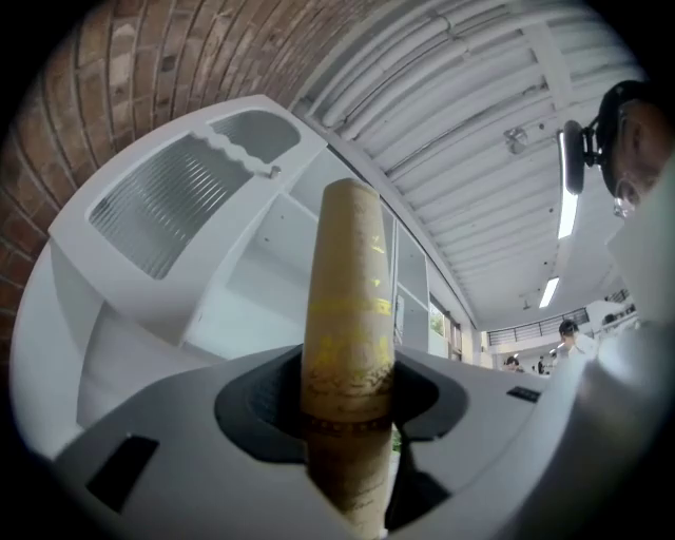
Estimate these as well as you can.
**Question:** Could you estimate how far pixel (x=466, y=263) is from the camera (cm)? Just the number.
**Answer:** 207.2

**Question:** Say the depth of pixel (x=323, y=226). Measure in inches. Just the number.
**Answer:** 4.2

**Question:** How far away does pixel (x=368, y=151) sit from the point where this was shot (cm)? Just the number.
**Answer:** 126.9

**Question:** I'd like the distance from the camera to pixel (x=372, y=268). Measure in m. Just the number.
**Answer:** 0.093

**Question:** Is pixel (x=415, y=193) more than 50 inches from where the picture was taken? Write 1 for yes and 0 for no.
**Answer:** 1

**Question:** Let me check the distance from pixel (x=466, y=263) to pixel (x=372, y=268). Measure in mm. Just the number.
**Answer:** 2777

